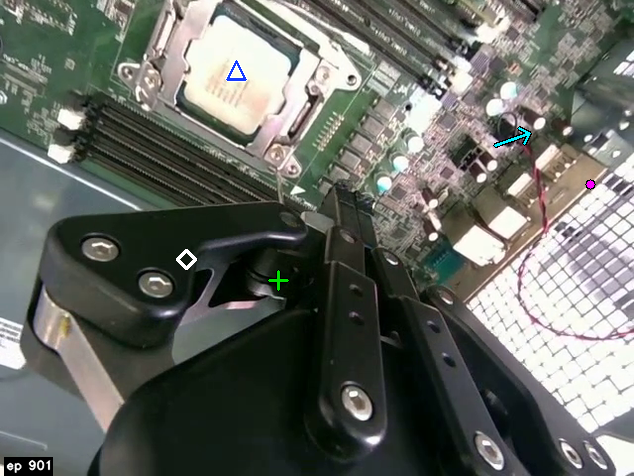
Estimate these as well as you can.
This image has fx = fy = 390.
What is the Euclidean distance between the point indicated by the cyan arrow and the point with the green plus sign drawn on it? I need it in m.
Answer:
Somewhere around 0.165 m.
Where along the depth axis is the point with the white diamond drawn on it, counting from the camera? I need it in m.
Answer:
Roughly 0.080 m.
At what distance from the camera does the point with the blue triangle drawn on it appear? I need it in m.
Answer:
I'd say 0.182 m.
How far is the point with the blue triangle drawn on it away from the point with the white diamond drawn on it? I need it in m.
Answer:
0.131 m or so.
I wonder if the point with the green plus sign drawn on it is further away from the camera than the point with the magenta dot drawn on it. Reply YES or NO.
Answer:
NO.
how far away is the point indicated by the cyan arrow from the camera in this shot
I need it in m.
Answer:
The point indicated by the cyan arrow sits about 0.201 m away.
